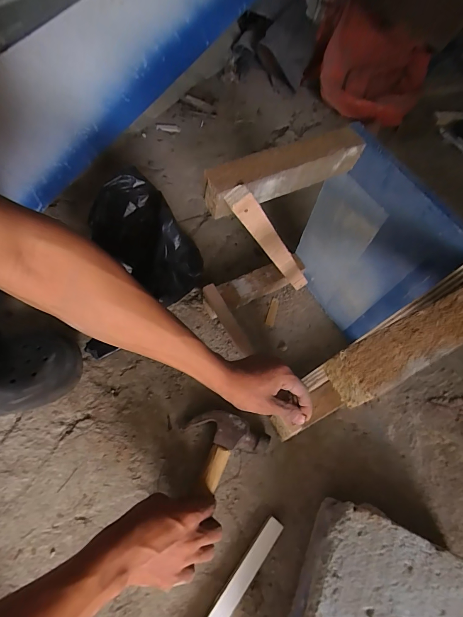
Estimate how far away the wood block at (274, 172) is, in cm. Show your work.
Edges: (203, 197), (362, 140)
Real size ≈ 19.7 cm
Apparent size = √((362 - 203)² + (197 - 140)²) = 169 px
Focal length ≈ 320 px
Distance = focal length · real size / apparent size = 320 · 19.7 / 169 = 37.3 cm
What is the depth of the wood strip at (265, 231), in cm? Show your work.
Edges: (231, 189), (306, 283)
Real size ≈ 17.7 cm
Apparent size = √((306 - 231)² + (283 - 189)²) = 120 px
Distance = focal length · real size / apparent size = 320 · 17.7 / 120 = 47.2 cm
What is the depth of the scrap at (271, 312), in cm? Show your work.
Edges: (275, 297), (268, 327)
Real size ≈ 5.6 cm
Apparent size = √((275 - 268)² + (327 - 297)²) = 31 px
Distance = focal length · real size / apparent size = 320 · 5.6 / 31 = 57.8 cm
